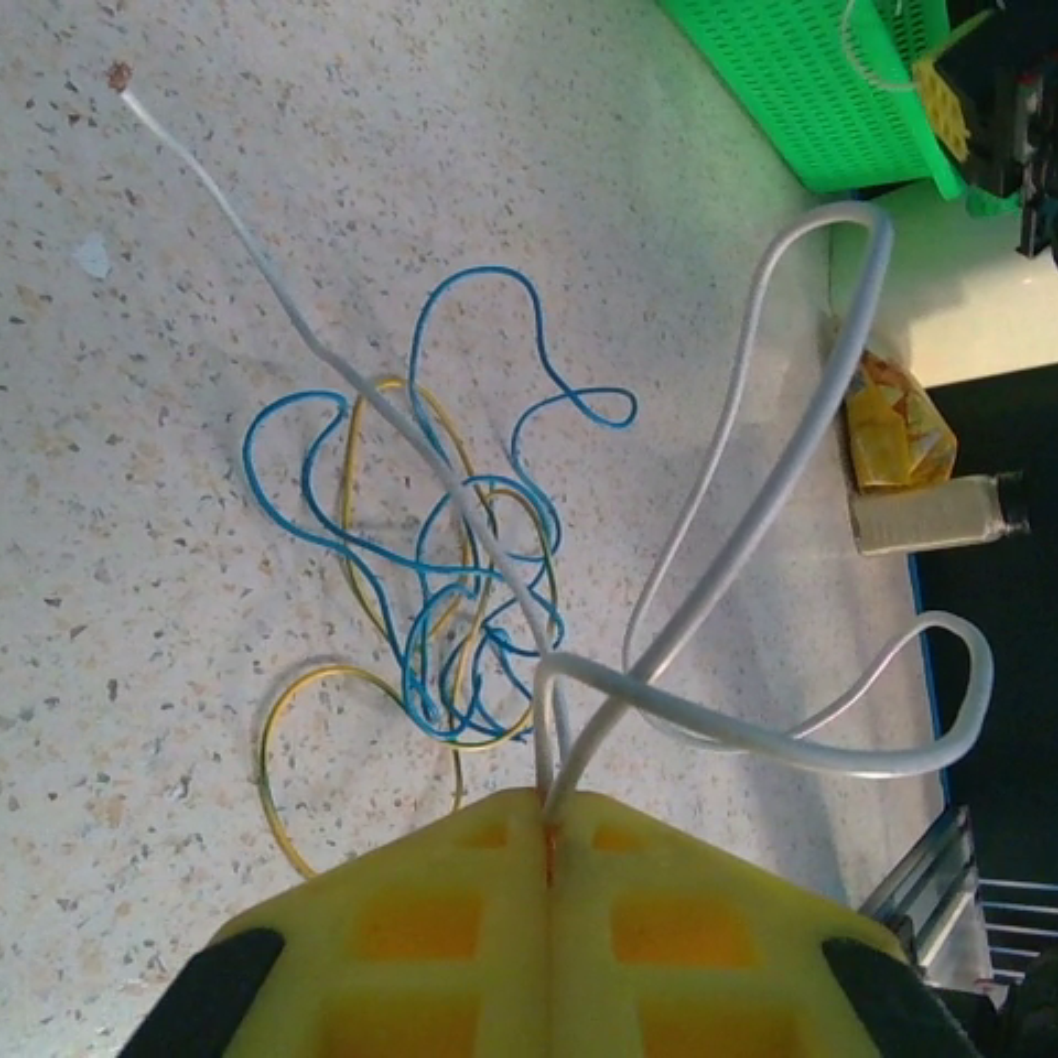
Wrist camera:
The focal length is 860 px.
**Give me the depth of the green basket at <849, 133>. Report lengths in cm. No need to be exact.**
53

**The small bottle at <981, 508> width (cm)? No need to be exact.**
4

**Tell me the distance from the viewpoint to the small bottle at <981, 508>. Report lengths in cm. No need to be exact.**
54

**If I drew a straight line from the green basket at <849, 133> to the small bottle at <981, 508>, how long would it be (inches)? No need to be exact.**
10

